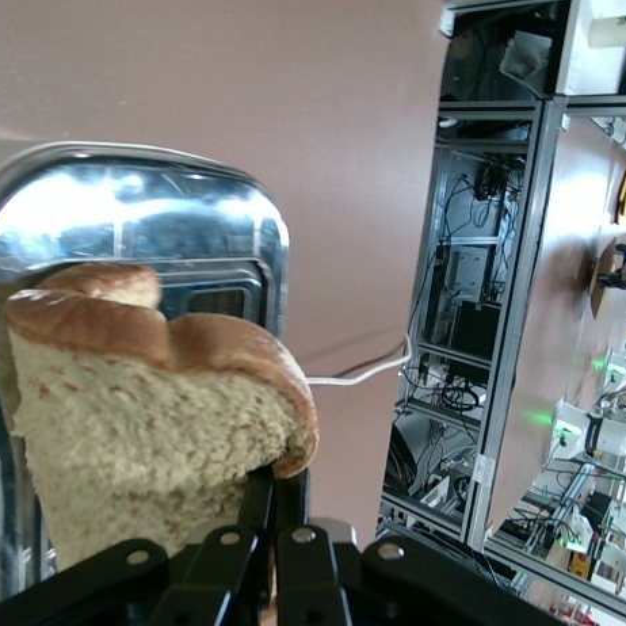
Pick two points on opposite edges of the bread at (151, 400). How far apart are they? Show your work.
Real span ~ 8.8 cm
Edge pixels: (26, 441), (291, 356)
Span in the image = sqrt((291 - 26)**2 + (441 - 356)**2) = 278 px
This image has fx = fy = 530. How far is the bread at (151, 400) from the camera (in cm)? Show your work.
Distance = focal length * real span / span in the image = 530 * 8.8 / 278 = 16.8 cm
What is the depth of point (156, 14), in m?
0.371
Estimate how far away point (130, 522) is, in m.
0.167
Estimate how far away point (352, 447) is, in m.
0.726
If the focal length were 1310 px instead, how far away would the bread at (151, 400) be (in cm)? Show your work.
Distance = focal length * real span / span in the image = 1310 * 8.8 / 278 = 41.5 cm
